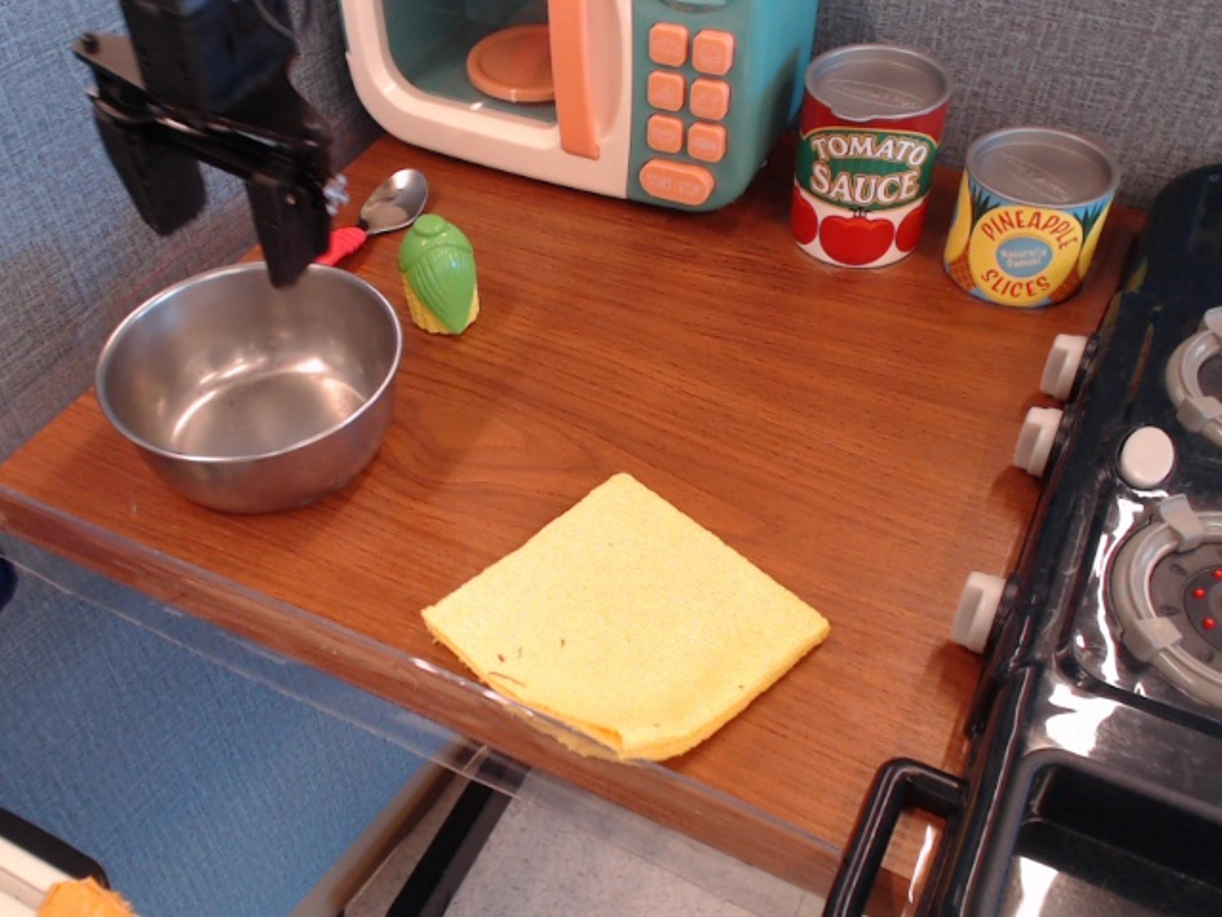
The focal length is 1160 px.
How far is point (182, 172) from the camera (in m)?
0.426
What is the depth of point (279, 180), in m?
0.373
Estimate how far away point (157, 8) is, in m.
0.345
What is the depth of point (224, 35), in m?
0.360
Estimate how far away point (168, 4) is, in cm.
34.1
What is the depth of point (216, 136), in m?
0.392
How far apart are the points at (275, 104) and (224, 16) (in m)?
0.030
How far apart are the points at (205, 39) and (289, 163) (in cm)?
4.3
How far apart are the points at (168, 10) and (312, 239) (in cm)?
9.4
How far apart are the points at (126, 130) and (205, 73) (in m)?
0.052
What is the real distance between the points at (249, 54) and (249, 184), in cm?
4.1
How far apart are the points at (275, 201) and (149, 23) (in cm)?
6.3
